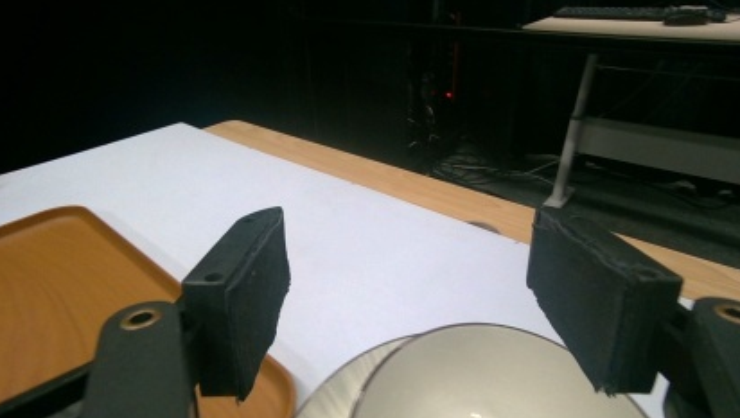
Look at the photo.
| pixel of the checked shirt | not in this picture |
| nearest pick (the spot at (458,171), the spot at (638,95)) | the spot at (638,95) |
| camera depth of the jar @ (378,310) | not found |
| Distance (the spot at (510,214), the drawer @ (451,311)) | not found |
| bowl pixel | (478,377) |
